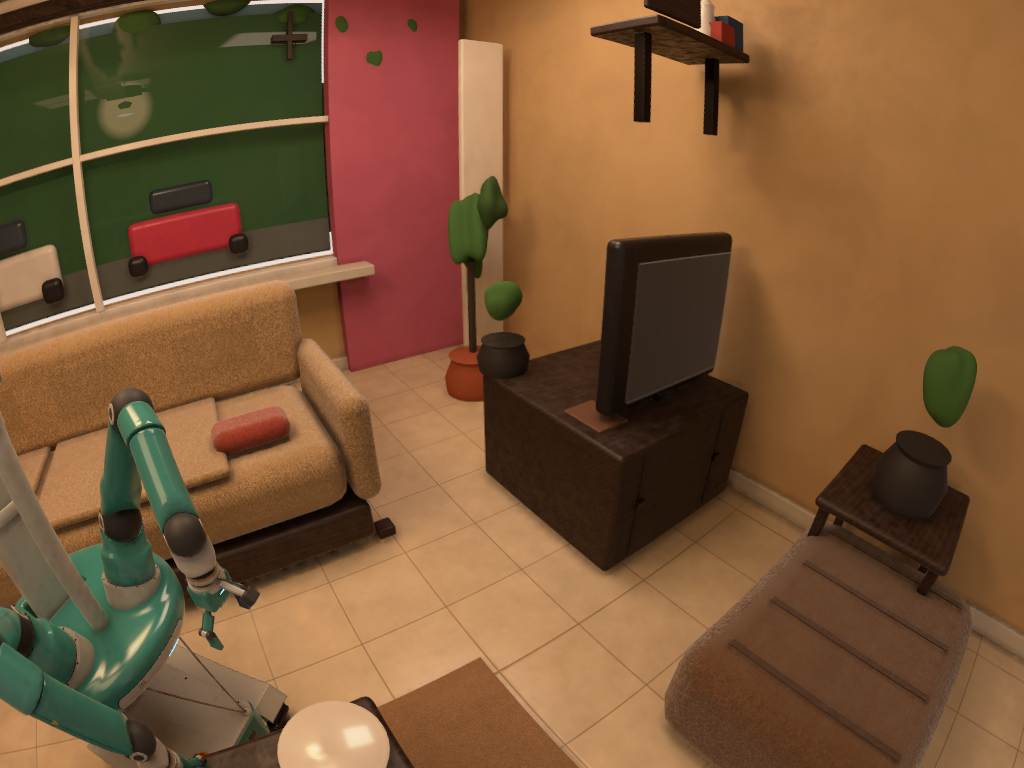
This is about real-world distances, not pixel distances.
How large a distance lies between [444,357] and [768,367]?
2.431 meters

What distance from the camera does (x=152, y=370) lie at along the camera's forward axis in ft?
5.903

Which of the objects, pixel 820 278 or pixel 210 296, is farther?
pixel 210 296

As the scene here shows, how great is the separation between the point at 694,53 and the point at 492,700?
240.6 cm

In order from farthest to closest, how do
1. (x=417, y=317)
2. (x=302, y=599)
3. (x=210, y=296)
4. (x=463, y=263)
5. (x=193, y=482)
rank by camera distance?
1. (x=417, y=317)
2. (x=463, y=263)
3. (x=210, y=296)
4. (x=302, y=599)
5. (x=193, y=482)

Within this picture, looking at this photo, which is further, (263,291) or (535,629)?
(263,291)

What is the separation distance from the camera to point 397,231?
3.359m

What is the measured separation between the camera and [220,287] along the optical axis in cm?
278.7

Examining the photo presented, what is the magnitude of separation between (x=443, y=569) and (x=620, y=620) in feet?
2.329

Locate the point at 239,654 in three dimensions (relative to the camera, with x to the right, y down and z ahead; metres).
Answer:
(-0.960, 0.953, 1.404)

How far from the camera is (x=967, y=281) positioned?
3.909ft

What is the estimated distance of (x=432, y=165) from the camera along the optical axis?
10.872ft

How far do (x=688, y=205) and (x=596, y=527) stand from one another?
1490 millimetres

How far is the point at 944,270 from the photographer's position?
1.257 m

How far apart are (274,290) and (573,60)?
201.3cm

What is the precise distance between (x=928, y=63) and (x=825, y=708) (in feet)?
6.560

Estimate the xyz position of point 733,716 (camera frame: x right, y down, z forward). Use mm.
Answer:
(536, 805, 943)

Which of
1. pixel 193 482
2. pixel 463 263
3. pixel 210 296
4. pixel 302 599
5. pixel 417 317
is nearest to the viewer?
pixel 193 482

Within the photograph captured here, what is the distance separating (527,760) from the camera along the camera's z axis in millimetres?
1145

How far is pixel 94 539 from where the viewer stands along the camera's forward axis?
1.249 metres

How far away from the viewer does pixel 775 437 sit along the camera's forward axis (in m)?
2.052

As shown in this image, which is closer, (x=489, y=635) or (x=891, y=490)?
(x=891, y=490)

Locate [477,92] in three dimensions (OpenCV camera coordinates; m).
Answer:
(-0.212, -1.792, 2.718)
